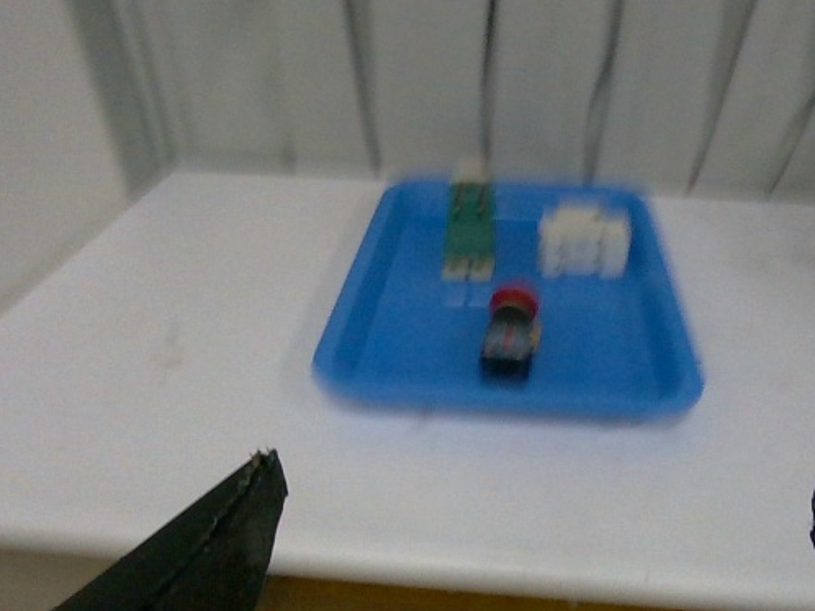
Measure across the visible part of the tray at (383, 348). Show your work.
Physical span ≈ 25.7 cm
Edges: (342, 291), (681, 307)
Apparent span = √((681 - 342)² + (307 - 291)²) = 339 px
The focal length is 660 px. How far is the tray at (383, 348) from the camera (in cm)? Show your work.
Depth = focal length × physical span / apparent span = 660 × 25.7 / 339 = 50.0 cm
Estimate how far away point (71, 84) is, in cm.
62.6
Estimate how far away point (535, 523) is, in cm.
37.7
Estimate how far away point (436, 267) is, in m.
0.58
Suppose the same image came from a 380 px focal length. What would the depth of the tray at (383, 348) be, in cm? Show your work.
Depth = focal length × physical span / apparent span = 380 × 25.7 / 339 = 28.8 cm
